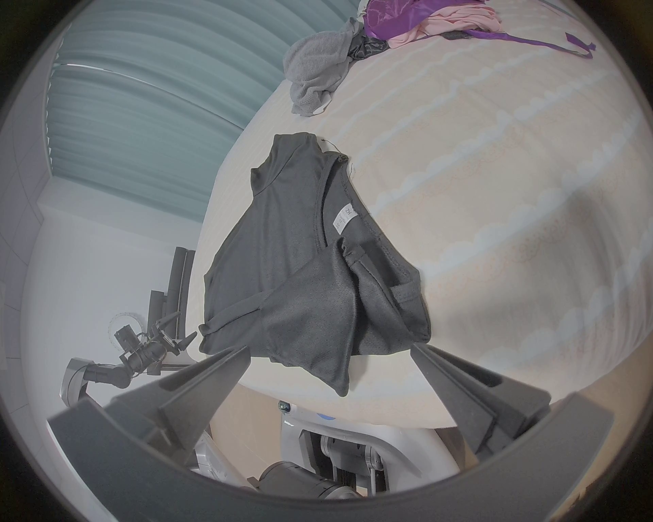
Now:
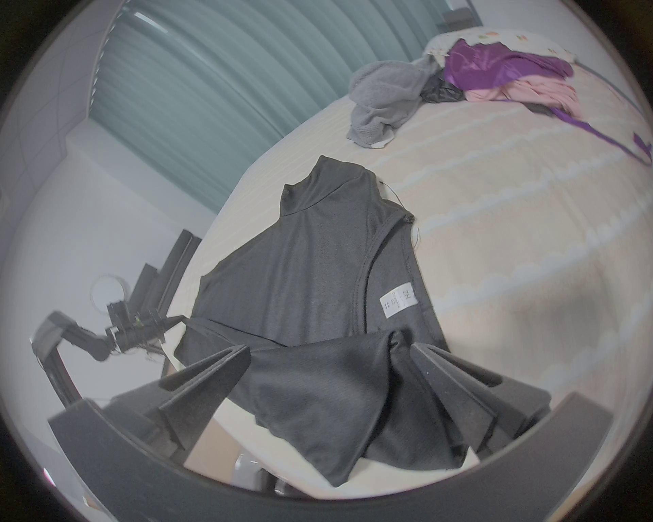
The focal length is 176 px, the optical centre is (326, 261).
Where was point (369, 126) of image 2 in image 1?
[305, 97]
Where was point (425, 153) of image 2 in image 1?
[354, 105]
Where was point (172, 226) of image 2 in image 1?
[165, 247]
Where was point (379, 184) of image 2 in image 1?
[321, 142]
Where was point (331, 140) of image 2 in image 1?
[283, 118]
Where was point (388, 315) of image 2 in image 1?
[340, 232]
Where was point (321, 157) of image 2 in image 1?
[276, 136]
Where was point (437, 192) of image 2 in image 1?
[363, 132]
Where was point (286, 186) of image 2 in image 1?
[252, 170]
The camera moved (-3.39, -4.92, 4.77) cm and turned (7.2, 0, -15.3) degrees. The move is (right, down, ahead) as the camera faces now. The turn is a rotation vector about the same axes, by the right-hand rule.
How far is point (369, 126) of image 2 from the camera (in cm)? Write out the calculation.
Match in image 1: (305, 97)
Lens distortion: too large to triangulate
Depth by eye ≈ 25.4 cm
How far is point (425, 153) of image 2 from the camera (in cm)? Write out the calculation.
Match in image 1: (354, 105)
Lens distortion: too large to triangulate
Depth by eye ≈ 20.5 cm
